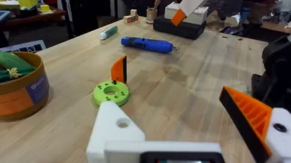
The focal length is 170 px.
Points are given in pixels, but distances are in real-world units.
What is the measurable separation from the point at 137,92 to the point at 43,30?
135.69 inches

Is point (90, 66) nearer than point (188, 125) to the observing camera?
No

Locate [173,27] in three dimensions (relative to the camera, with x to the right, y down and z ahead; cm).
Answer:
(14.0, -26.7, 79.1)

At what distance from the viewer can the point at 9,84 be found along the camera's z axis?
29.6cm

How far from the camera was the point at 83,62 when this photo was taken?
56.0 centimetres

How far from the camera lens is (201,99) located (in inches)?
17.17

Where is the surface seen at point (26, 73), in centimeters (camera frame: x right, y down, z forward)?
(-25.4, -2.1, 35.7)

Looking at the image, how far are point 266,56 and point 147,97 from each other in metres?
0.28

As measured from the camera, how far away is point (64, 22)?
3.54 meters

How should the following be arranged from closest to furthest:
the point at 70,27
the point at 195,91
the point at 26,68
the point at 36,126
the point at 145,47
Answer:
the point at 36,126, the point at 26,68, the point at 195,91, the point at 145,47, the point at 70,27

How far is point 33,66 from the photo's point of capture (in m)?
0.39

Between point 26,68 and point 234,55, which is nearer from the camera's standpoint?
point 26,68

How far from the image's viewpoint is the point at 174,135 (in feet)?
1.11

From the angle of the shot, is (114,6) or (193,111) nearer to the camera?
(193,111)

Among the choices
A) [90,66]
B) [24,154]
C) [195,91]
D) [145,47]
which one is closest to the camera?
[24,154]

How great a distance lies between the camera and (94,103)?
1.321ft

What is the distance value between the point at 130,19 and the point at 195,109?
2.334ft

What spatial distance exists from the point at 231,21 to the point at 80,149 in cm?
128.7

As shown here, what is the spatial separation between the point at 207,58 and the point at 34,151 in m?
0.59

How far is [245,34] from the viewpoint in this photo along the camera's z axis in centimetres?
128.0

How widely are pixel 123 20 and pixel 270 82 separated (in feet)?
2.61

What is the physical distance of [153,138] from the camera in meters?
0.33

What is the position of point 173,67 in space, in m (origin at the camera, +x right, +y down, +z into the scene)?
(0.098, -0.051, 0.556)
